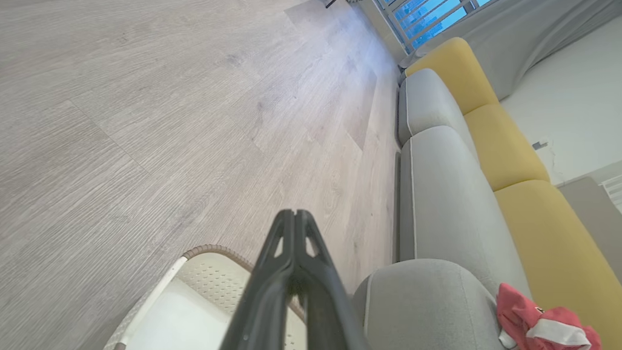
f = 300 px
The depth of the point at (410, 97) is 2.3 meters.
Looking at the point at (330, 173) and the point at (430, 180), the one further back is the point at (430, 180).
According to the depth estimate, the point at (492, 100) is 2.8 meters from the camera.
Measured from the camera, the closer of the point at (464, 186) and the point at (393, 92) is the point at (464, 186).
